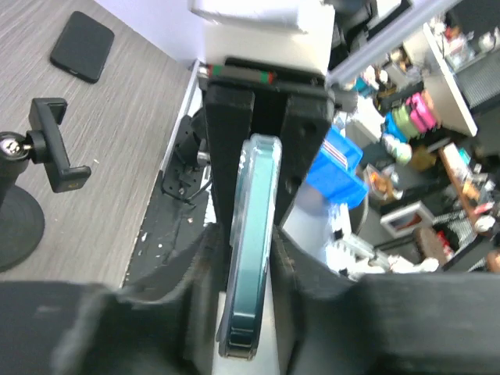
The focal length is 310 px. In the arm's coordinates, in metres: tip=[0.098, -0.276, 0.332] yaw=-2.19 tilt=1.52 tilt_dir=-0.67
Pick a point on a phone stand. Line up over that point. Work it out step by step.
Phone stand: pixel (42, 146)
Spot straight below the gripper: (70, 331)
Offset right in the image ≈ -0.096 m
Offset up in the image ≈ 0.094 m
Image right, in the arm's axes = (cos(yaw), sin(yaw)) = (cos(-2.19), sin(-2.19)) = (-0.580, -0.814)
Image up, in the arm's axes = (-sin(yaw), cos(yaw)) = (0.814, -0.580)
Move = offset right * image right + offset up * image up = -0.096 * (-0.580, -0.814) + 0.094 * (0.814, -0.580) = (0.132, 0.024) m
Goal = tip + move = (0.098, -0.276) + (0.132, 0.024) = (0.230, -0.252) m
Distance to move = sqrt(0.132^2 + 0.024^2) = 0.134 m
Lined up before the move (within 0.02 m)? 0.134 >= 0.02, so no
